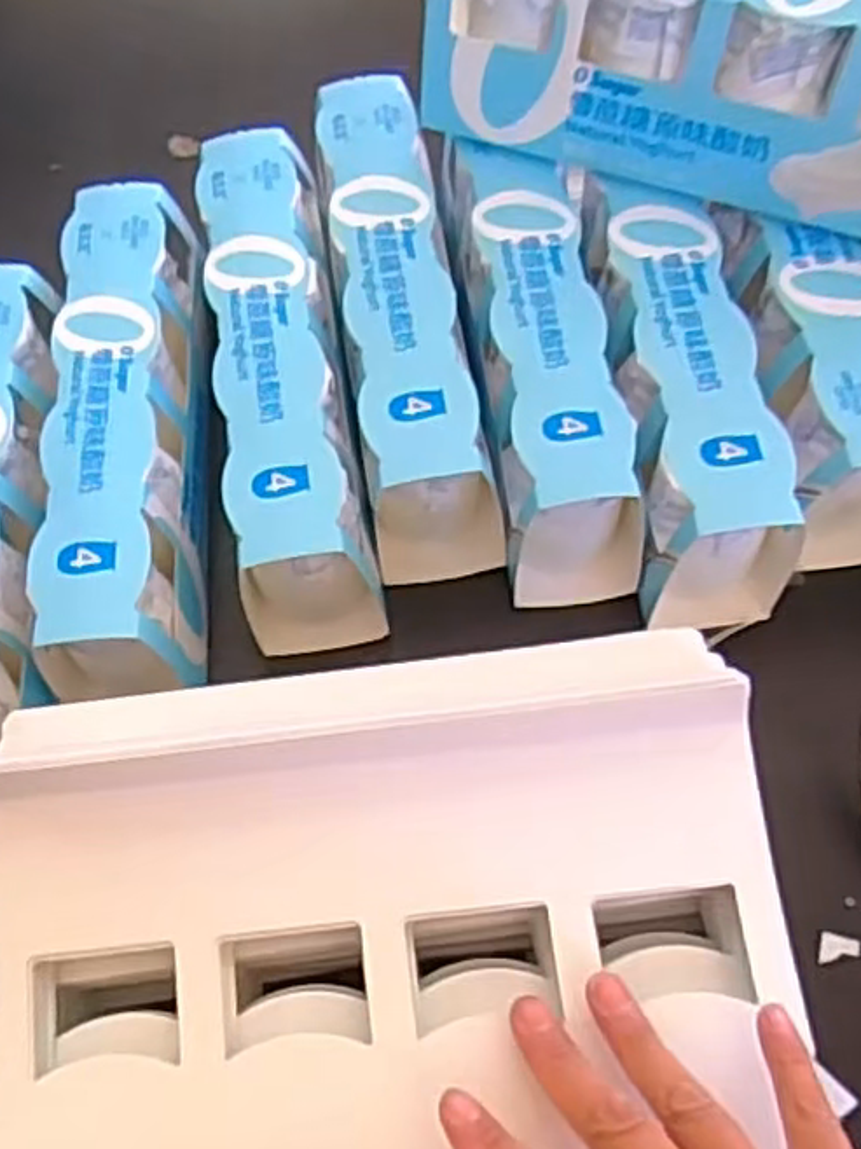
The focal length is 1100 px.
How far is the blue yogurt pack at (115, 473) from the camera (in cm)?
55.8
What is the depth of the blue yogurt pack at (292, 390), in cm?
57.3
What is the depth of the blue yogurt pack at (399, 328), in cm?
58.7
